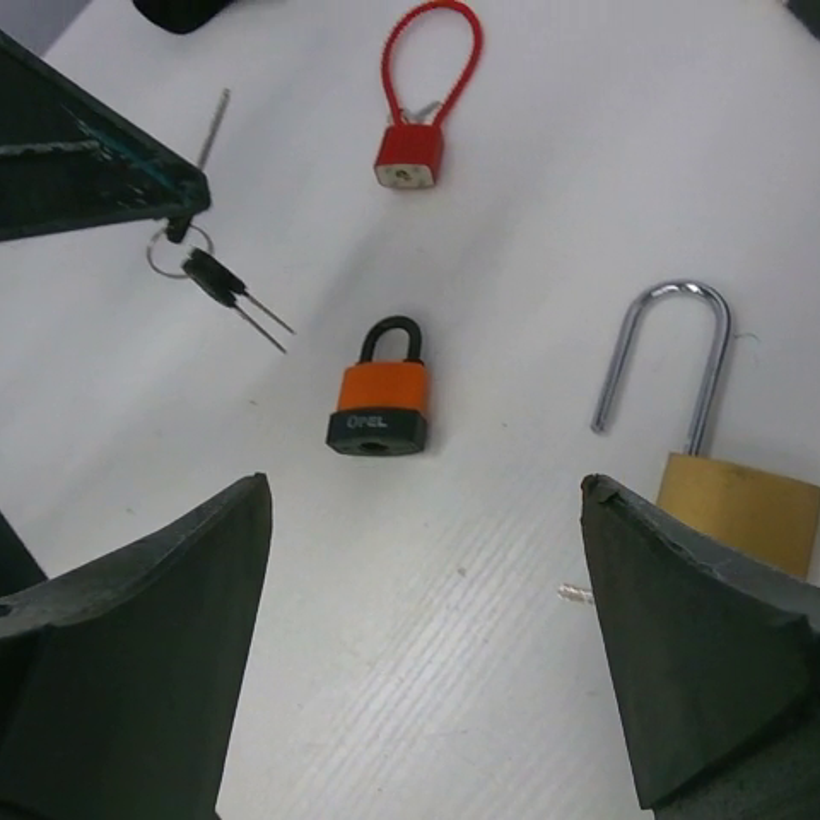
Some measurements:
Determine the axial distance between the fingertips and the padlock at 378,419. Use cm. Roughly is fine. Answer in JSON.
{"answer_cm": 11}
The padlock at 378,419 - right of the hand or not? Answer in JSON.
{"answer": false}
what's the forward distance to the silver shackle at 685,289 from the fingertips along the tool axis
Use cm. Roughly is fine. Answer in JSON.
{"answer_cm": 15}
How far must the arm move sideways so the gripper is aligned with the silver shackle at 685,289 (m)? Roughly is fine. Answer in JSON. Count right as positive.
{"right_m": 0.12}
